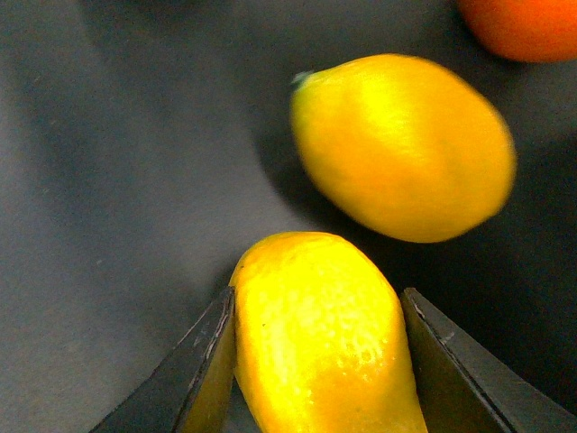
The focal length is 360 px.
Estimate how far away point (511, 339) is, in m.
0.161
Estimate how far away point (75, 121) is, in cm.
15.0
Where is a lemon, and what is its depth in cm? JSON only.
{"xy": [401, 143], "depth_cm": 11.0}
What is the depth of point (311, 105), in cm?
12.2
